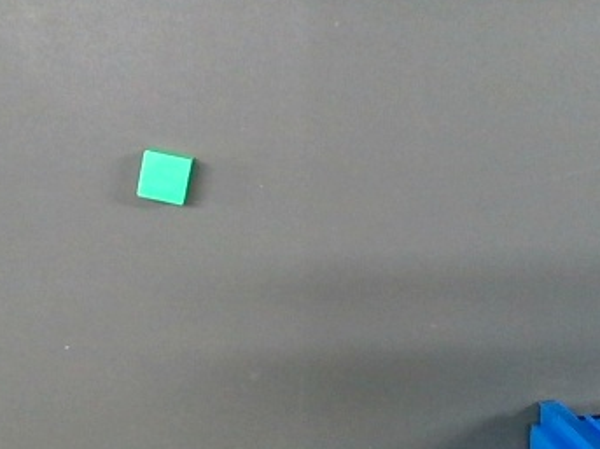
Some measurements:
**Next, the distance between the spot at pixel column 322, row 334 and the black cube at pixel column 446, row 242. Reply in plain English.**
I can't find the black cube in this picture.

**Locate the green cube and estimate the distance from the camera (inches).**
column 167, row 177, 20.5 inches

